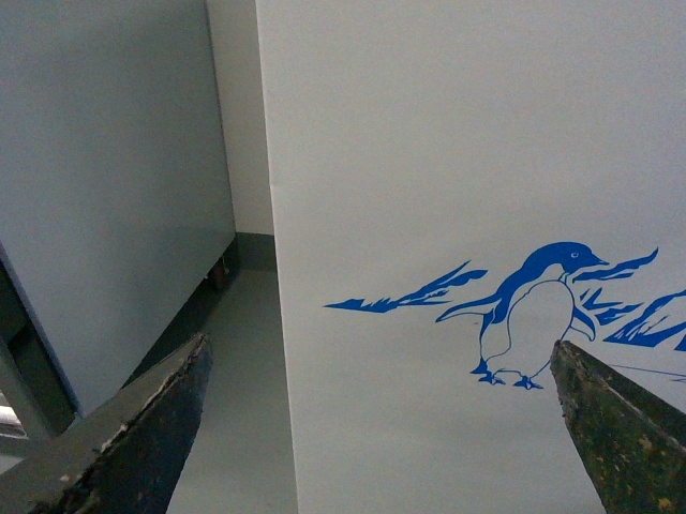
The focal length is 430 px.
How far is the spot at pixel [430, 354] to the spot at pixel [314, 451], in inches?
Roughly 7.2 in.

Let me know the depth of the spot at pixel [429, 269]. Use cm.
Roughly 29.8 cm from the viewpoint.

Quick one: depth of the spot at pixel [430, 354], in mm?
The spot at pixel [430, 354] sits about 343 mm away.

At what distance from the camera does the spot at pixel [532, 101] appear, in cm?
It's roughly 23.2 cm from the lens.

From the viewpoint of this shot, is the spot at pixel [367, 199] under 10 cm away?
Nope

